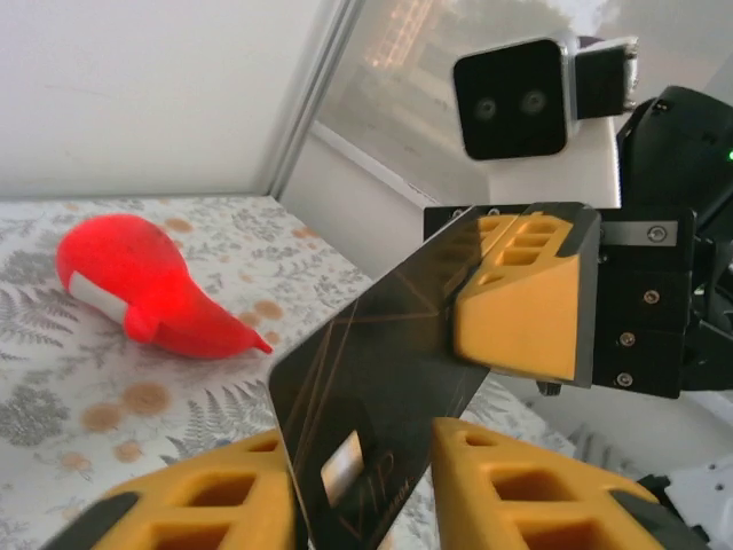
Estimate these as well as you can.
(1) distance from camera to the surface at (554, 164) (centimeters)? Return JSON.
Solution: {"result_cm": 17.7}
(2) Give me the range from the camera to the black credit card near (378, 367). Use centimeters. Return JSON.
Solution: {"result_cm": 8.9}
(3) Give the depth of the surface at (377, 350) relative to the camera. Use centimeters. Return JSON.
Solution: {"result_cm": 8.8}
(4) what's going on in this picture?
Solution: yellow robot gripper fingers are around a black card above a table with a leaf and flower patterned cover, with a soft toy lying nearby.
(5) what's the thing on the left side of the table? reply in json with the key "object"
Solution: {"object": "red plush toy"}
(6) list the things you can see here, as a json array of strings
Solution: ["red plush toy", "black card", "yellow and black gripper fingers", "robot arm", "camera", "patterned tablecloth", "white wall"]
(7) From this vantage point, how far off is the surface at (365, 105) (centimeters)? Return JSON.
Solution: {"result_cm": 87.9}
